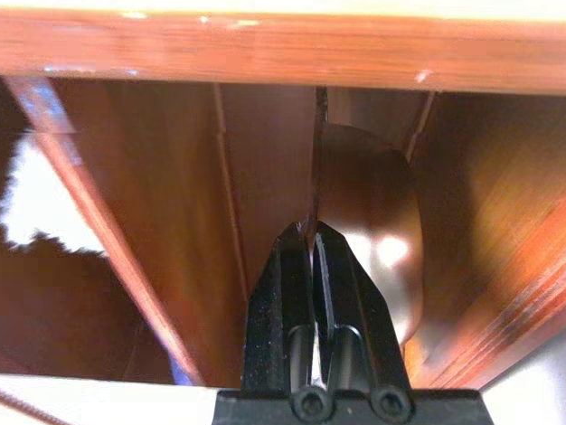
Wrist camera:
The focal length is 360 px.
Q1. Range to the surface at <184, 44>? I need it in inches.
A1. The z-distance from the camera to the surface at <184, 44> is 2.8 inches.

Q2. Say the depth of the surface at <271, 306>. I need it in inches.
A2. Measured from the camera, the surface at <271, 306> is 3.0 inches away.

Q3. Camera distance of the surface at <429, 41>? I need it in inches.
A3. Measured from the camera, the surface at <429, 41> is 2.8 inches away.

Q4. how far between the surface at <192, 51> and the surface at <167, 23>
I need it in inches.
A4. The real-world distance between the surface at <192, 51> and the surface at <167, 23> is approximately 0.3 inches.

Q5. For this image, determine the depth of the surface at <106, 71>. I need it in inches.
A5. The camera depth at the surface at <106, 71> is 3.0 inches.

